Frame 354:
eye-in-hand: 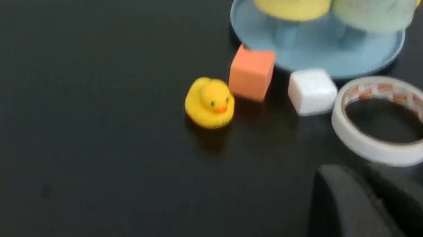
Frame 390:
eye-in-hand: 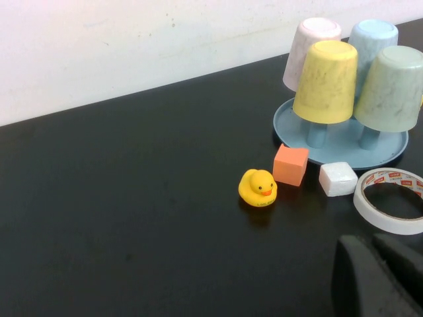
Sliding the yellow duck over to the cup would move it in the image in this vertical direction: up.
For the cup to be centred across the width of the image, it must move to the left.
